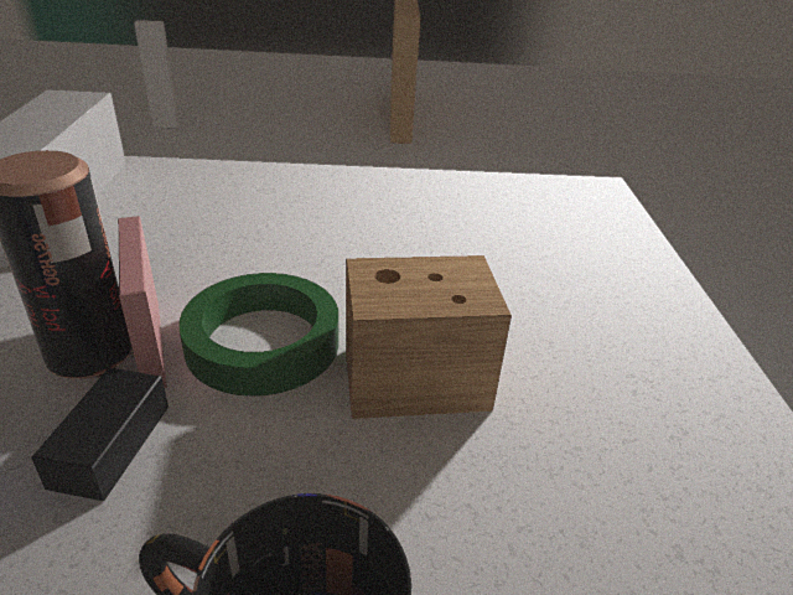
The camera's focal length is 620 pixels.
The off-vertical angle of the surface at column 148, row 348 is 0°.
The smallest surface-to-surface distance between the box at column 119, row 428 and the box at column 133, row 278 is 0.3 inches.
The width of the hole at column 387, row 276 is 0.6 inches.
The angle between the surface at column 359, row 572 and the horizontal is 89°.
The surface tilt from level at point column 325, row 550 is 89°.
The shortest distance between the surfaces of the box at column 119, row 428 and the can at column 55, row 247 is 0.9 inches.
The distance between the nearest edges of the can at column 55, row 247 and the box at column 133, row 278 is 0.2 inches.
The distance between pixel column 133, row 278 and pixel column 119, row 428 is 3.4 inches.
